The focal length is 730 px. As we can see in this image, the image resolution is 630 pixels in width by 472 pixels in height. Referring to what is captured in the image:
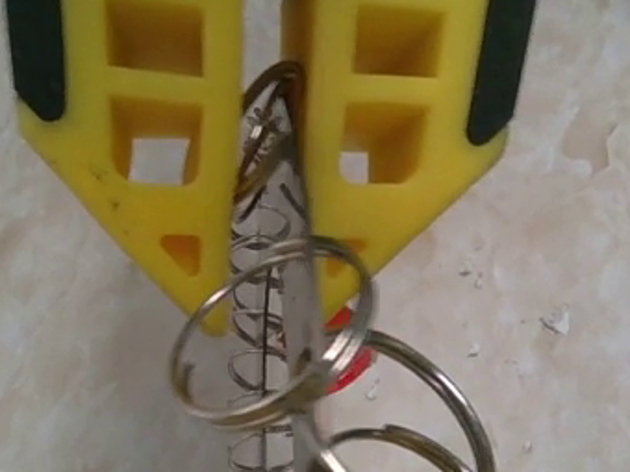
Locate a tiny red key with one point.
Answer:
(352, 371)

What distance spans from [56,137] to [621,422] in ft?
0.967

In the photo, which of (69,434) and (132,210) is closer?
(132,210)

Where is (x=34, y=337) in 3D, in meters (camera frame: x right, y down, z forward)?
(-0.184, 0.067, 0.475)

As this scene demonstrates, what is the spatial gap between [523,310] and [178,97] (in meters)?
0.302

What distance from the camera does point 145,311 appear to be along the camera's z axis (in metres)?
0.451

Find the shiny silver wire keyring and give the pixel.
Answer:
(315, 385)

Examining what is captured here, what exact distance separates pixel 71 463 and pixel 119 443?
0.032 meters

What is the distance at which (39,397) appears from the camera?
0.446m

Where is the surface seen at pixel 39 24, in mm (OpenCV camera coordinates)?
(-30, -23, 82)

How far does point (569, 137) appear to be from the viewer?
0.404m

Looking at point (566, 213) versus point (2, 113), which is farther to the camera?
point (2, 113)

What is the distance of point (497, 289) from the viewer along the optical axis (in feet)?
1.215

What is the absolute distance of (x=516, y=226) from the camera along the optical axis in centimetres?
38.6

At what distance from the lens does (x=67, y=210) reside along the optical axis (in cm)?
53.3

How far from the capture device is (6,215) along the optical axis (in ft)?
1.829

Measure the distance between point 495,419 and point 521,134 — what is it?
16.9cm

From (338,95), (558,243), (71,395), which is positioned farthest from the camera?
(71,395)

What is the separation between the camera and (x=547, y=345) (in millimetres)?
344
